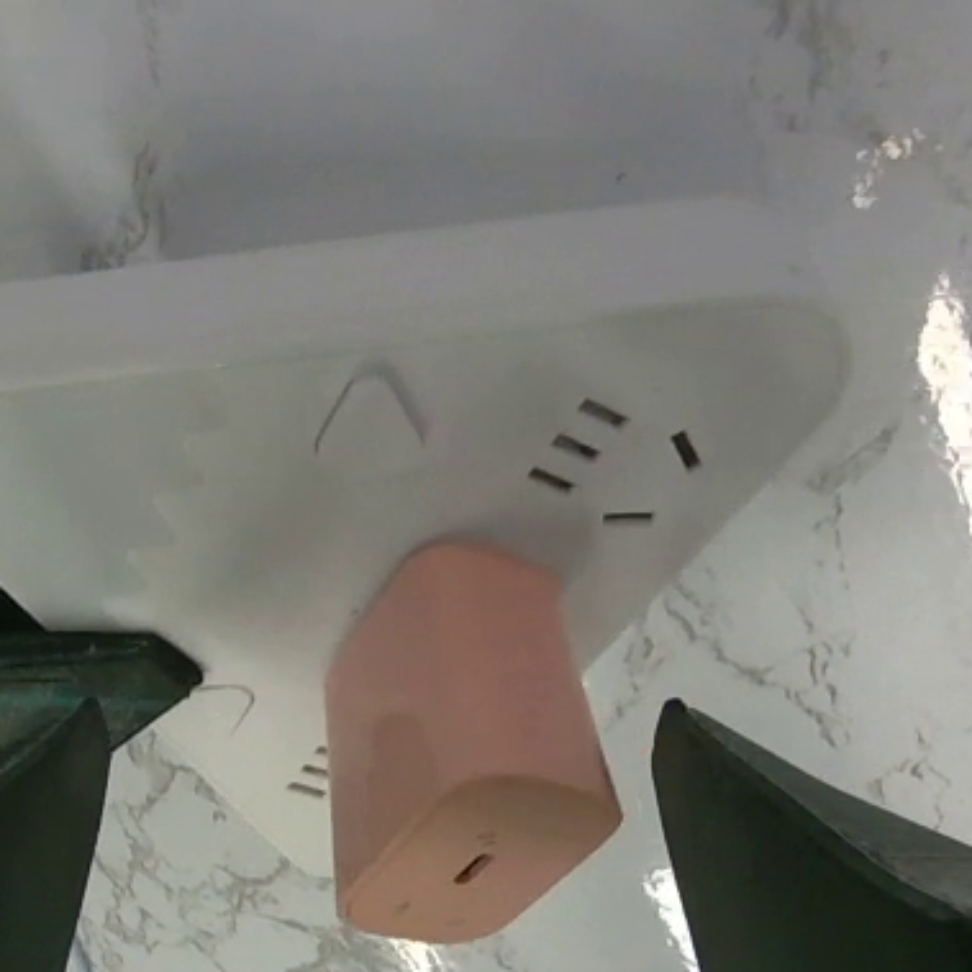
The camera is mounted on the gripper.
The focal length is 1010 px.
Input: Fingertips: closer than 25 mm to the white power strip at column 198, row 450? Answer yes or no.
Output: No
